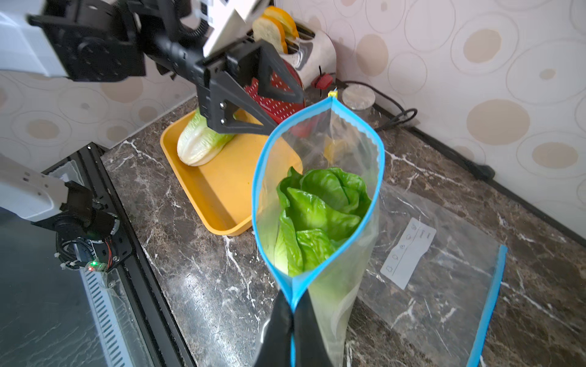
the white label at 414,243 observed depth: 17.3 in
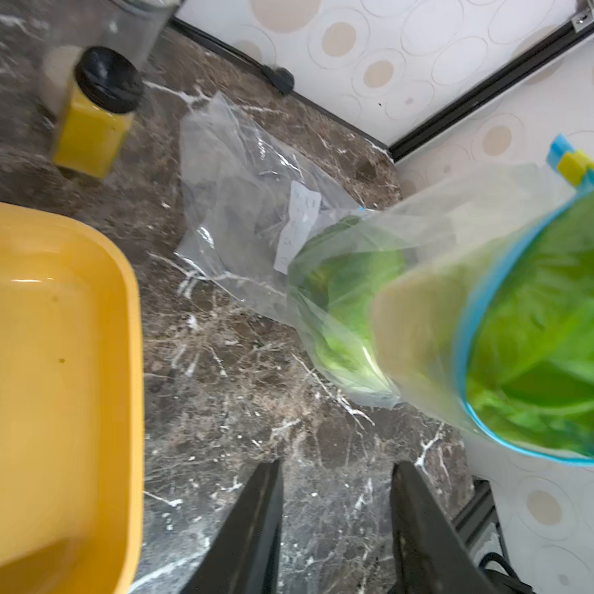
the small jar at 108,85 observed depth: 9.8 in
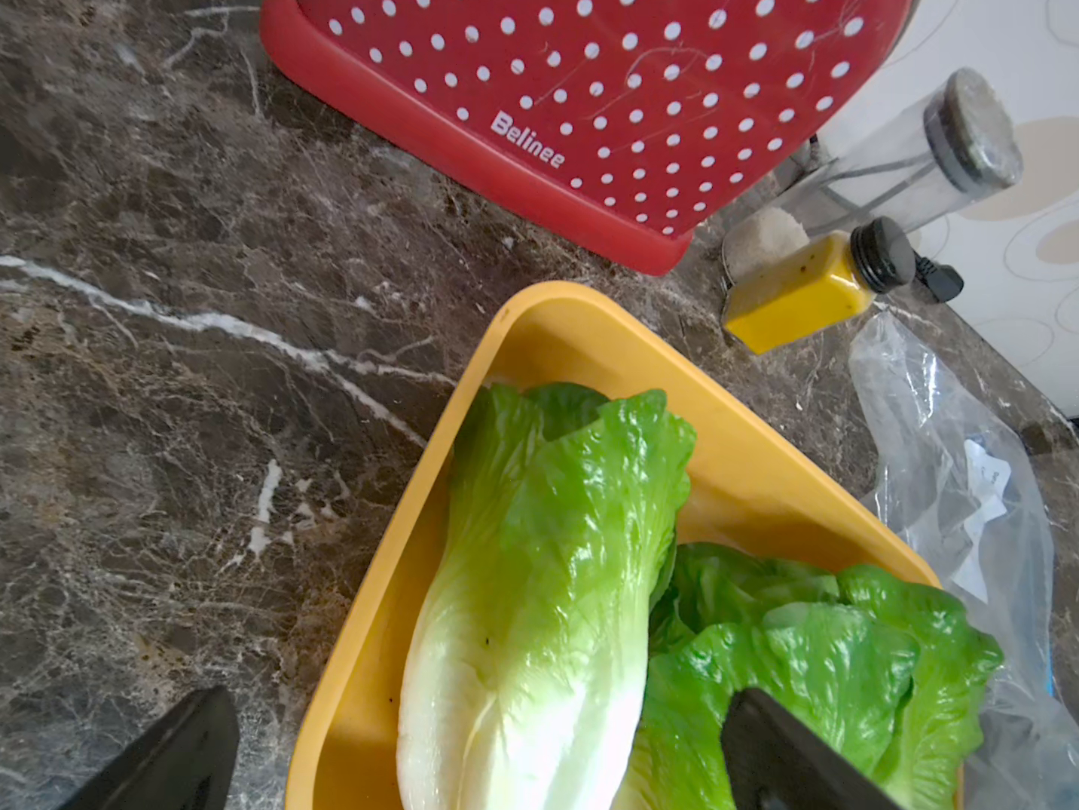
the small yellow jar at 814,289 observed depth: 12.9 in
